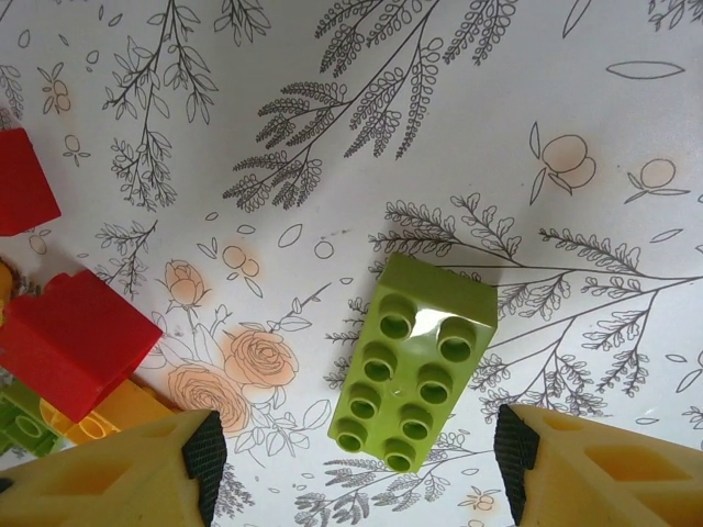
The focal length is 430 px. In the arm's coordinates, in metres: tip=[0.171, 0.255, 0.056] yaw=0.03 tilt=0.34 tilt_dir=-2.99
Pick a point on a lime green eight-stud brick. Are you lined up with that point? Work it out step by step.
Lime green eight-stud brick: at (414, 363)
Going straight down, the gripper lands at: (386, 362)
Error right in the picture ≈ 0.007 m
Error up in the picture ≈ 0.000 m
Picture right, in the arm's axes = (cos(yaw), sin(yaw)) = (cos(0.03), sin(0.03)) = (1.000, 0.030)
Picture up, in the arm's axes = (-sin(yaw), cos(yaw)) = (-0.030, 1.000)
Move = error right × picture right + error up × picture up = 0.007 × (1.000, 0.030) + 0.000 × (-0.030, 1.000) = (0.007, 0.000) m
Target = tip + move = (0.171, 0.255) + (0.007, 0.000) = (0.178, 0.255) m
Length of the move = √(0.007² + 0.000²) = 0.007 m
Lined up (within 0.02 m)? 0.007 < 0.02, so yes
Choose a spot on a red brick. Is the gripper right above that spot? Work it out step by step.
Red brick: at (71, 342)
Going straight down, the gripper lands at: (386, 362)
Error right in the picture ≈ -0.107 m
Error up in the picture ≈ -0.014 m, ignoring height (the point only appears above the landing spot because of the viewpoint)
Picture right, in the arm's axes = (cos(yaw), sin(yaw)) = (cos(0.03), sin(0.03)) = (1.000, 0.030)
Picture up, in the arm's axes = (-sin(yaw), cos(yaw)) = (-0.030, 1.000)
Move = error right × picture right + error up × picture up = -0.107 × (1.000, 0.030) + (-0.014) × (-0.030, 1.000) = (-0.107, -0.017) m
Target = tip + move = (0.171, 0.255) + (-0.107, -0.017) = (0.064, 0.238) m
Length of the move = √((-0.107)² + (-0.017)²) = 0.108 m
Lined up (within 0.02 m)? 0.108 ≥ 0.02, so no
